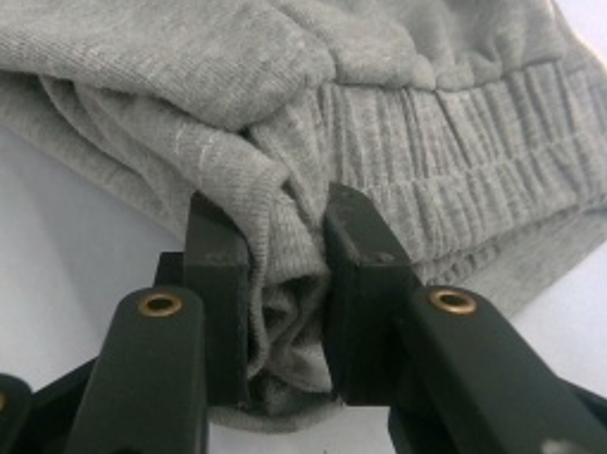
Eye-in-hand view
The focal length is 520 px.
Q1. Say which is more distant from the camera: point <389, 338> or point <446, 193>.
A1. point <446, 193>

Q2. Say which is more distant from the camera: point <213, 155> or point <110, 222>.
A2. point <110, 222>

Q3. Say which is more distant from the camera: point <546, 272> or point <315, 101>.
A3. point <546, 272>

